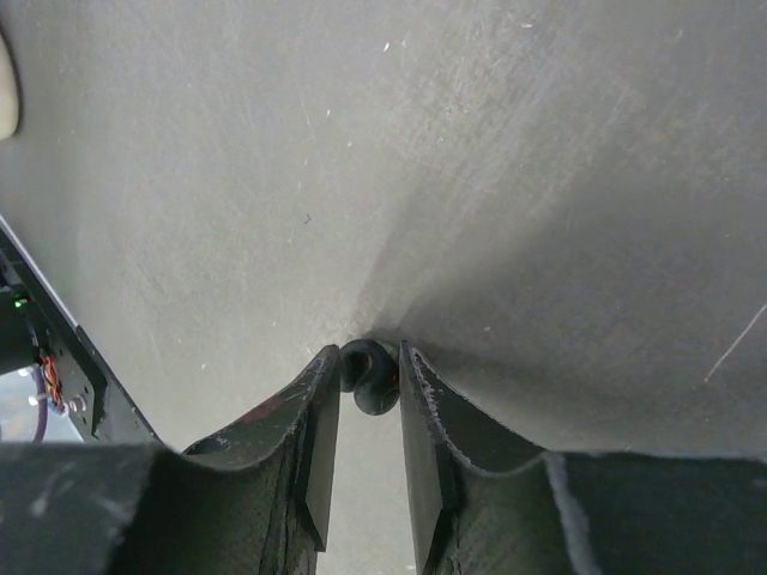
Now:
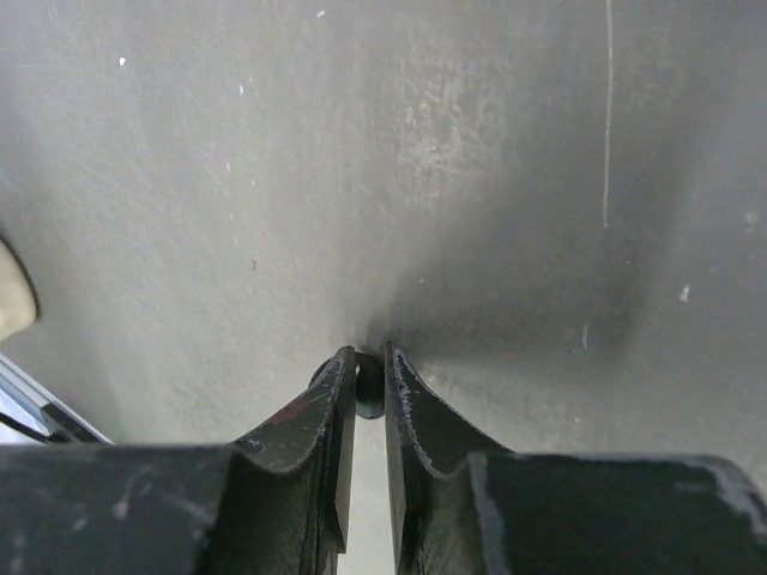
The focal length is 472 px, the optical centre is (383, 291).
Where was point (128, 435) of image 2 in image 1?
[77, 294]
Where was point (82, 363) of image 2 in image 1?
[51, 204]
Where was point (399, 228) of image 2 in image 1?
[491, 272]
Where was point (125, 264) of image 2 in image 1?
[151, 139]
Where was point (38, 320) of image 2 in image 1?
[16, 136]
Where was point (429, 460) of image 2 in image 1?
on the gripper
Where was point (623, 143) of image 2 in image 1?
out of view
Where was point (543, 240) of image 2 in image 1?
[633, 359]
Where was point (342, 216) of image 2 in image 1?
[434, 228]
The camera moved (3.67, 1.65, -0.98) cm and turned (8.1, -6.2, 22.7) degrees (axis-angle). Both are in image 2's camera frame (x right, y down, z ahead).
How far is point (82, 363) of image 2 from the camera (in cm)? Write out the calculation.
Same point in image 1: (51, 204)
Lens distortion: small
With the camera's turn undone = (51, 204) rotated by (-8.1, 6.2, -22.7) degrees = (126, 390)
Shift in x = 126 - 82 = 44 px
Pixels from centre = 126 - 383 = -257 px
Depth = (focal length * move right - pixels from centre * move ahead) / shift = (472 * 3.67 - (-257) * (-0.98)) / 44 = (1732.24 - 251.86) / 44 = 1480.38 / 44 = 33.6 cm
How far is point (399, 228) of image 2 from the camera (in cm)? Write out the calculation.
Same point in image 1: (491, 272)
Lens distortion: small
With the camera's turn undone = (491, 272) rotated by (-8.1, 6.2, -22.7) degrees = (542, 286)
Shift in x = 542 - 399 = 143 px
Pixels from centre = 542 - 383 = 159 px
Depth = (focal length * move right - pixels from centre * move ahead) / shift = (472 * 3.67 - 159 * (-0.98)) / 143 = (1732.24 - (-155.82)) / 143 = 1888.06 / 143 = 13.2 cm
